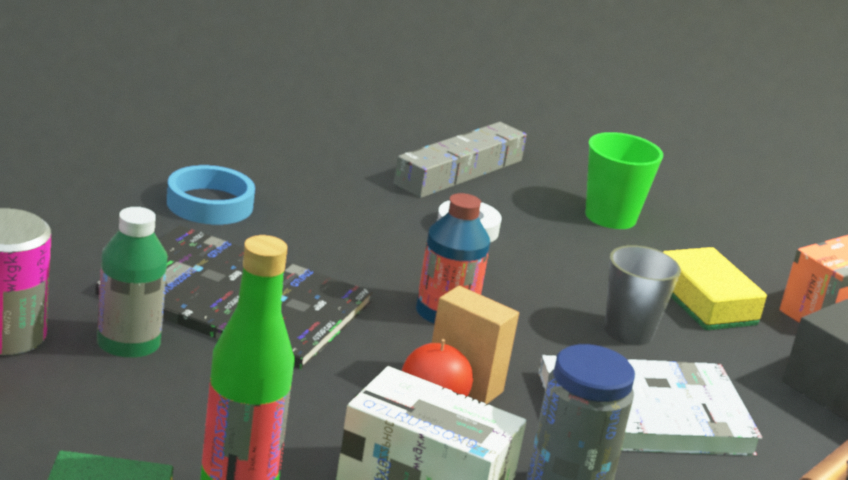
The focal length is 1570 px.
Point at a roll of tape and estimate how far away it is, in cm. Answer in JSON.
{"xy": [210, 207], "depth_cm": 162.3}
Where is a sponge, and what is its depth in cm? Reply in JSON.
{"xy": [715, 291], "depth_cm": 158.4}
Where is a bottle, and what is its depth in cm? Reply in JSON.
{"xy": [132, 287], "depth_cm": 135.4}
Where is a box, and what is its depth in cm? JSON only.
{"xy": [459, 159], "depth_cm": 178.9}
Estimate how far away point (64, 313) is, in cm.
143.6
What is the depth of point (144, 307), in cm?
136.8
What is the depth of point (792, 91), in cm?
225.3
